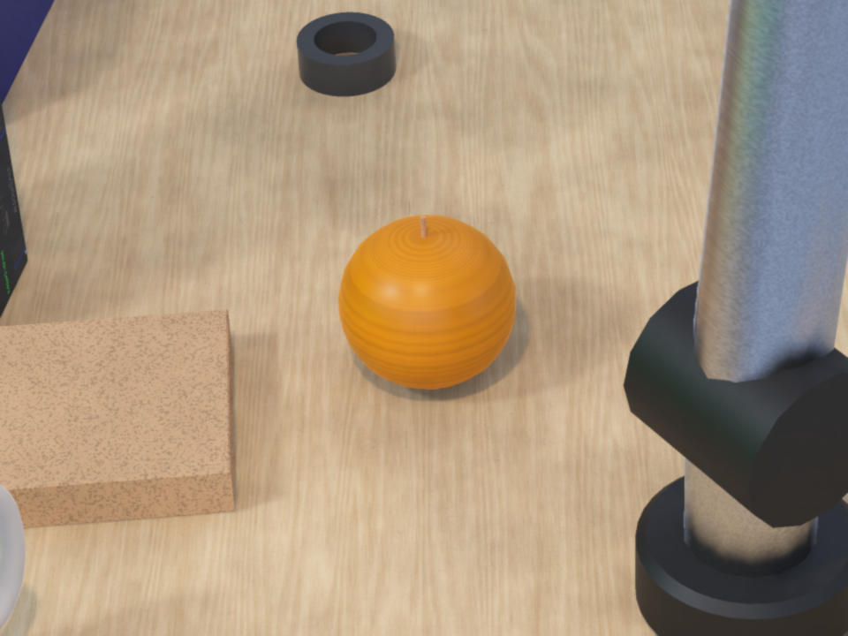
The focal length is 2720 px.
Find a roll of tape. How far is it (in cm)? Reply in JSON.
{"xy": [348, 68], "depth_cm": 135.7}
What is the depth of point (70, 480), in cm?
111.3
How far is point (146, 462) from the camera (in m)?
1.12
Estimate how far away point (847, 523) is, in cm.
105.5
